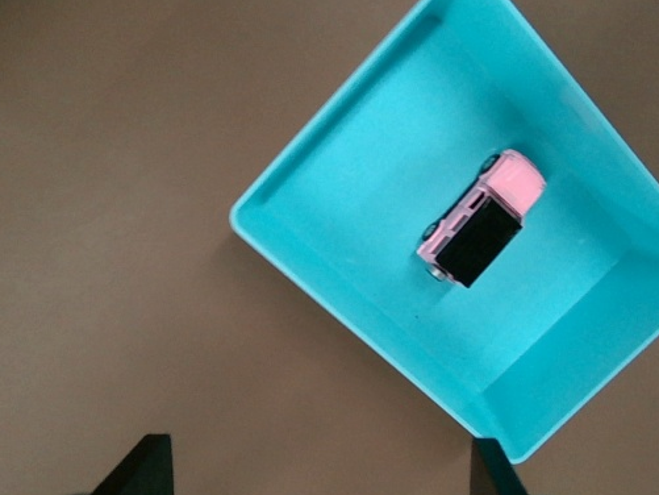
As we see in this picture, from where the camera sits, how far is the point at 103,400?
1.611 ft

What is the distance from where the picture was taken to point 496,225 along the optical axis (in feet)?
1.40

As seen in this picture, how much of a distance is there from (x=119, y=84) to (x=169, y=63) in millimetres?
45

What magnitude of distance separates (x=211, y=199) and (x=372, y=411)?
26.0cm

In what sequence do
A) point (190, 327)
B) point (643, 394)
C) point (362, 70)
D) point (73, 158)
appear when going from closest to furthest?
point (362, 70), point (73, 158), point (190, 327), point (643, 394)

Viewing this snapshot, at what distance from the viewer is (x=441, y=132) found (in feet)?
1.49

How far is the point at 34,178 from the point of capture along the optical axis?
17.48 inches

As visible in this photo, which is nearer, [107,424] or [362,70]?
[362,70]

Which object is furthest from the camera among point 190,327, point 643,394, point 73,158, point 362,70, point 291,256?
point 643,394

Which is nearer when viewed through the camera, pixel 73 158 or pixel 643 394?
pixel 73 158

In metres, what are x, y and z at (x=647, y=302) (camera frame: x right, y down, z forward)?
(0.278, 0.048, 0.424)

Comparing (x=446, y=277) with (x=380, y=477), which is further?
(x=380, y=477)

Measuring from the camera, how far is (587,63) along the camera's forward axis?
17.43 inches

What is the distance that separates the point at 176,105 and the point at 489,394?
400mm

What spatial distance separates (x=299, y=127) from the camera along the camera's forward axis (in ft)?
1.46

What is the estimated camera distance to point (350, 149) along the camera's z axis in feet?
1.48

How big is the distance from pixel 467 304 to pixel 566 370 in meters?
0.11

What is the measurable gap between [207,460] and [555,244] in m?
0.41

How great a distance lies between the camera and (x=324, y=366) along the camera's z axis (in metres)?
0.49

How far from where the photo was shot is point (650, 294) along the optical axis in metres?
0.43

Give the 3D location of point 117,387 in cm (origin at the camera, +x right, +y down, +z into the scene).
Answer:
(-20.0, 13.3, 48.9)

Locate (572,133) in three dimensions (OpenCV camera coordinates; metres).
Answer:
(0.202, -0.095, 0.412)

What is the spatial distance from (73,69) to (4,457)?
1.208 feet
